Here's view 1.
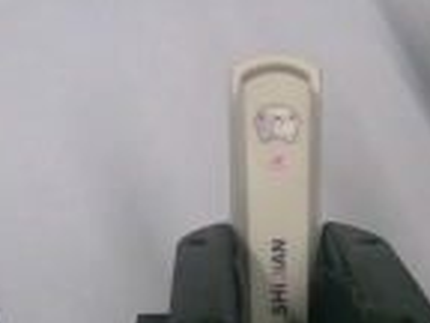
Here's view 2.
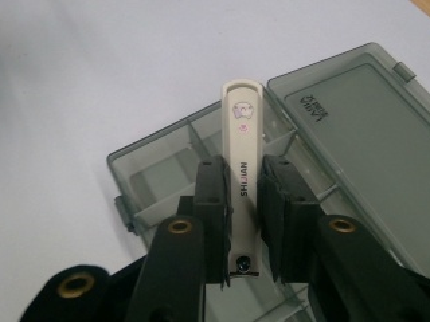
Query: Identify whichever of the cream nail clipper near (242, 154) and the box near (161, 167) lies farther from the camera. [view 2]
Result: the box
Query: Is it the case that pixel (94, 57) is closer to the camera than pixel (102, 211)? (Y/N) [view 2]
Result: N
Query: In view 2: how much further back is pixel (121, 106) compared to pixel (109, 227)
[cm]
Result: approx. 4.2 centimetres
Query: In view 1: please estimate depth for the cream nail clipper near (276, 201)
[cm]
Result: approx. 8.6 centimetres
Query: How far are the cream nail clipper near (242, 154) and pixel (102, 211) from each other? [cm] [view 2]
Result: approx. 18.0 centimetres
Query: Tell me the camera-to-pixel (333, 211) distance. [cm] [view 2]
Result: approx. 20.2 centimetres
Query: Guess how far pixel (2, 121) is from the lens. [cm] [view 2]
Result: approx. 26.4 centimetres
